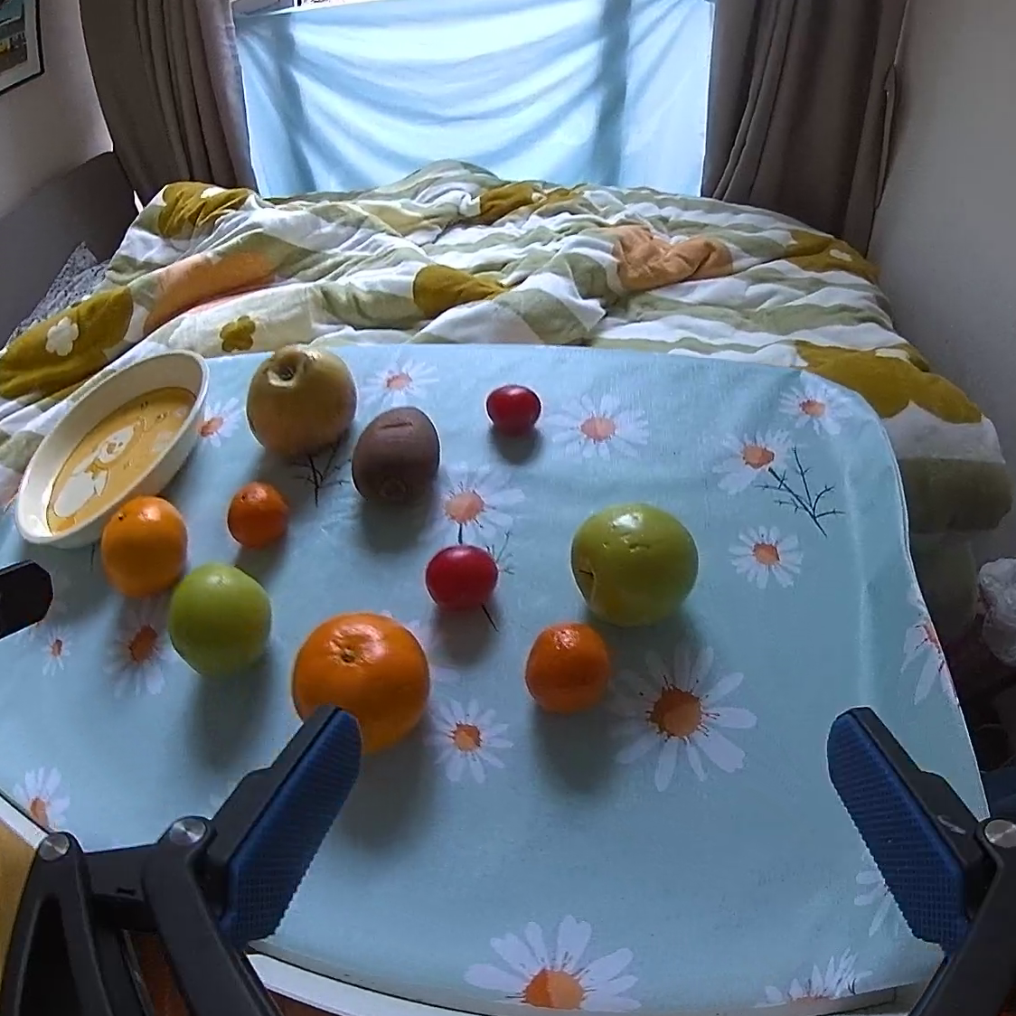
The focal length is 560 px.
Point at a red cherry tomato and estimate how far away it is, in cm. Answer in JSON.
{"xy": [461, 577], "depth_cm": 24.2}
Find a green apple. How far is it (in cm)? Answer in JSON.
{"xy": [632, 556], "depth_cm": 22.0}
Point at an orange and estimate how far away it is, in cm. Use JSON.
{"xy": [361, 663], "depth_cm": 19.3}
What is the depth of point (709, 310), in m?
0.779
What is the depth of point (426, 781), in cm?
20.9
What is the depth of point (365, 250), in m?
0.827
